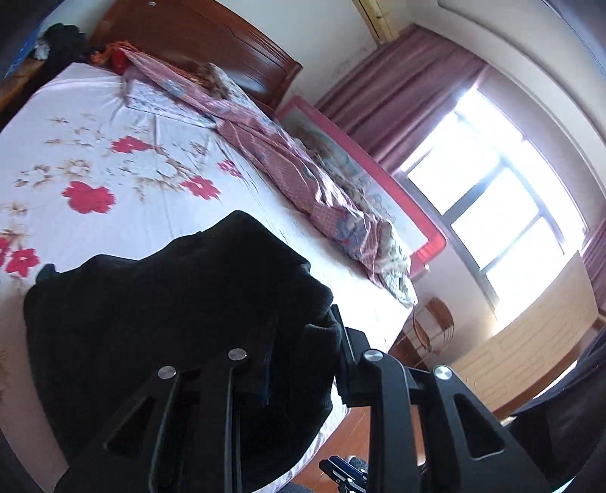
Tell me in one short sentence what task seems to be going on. The gripper seems to be handling or folding a black cloth item on the bed.
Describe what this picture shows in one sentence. A tilted view of a bedroom shows black gripper fingers by a dark piece of fabric on a bed with a white floral sheet, with a bright window and mauve curtains in the background.
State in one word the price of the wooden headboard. Unknown
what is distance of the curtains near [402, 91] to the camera About 1.73 m
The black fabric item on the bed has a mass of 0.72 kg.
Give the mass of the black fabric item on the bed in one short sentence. The black fabric item has a mass of 0.72 kg.
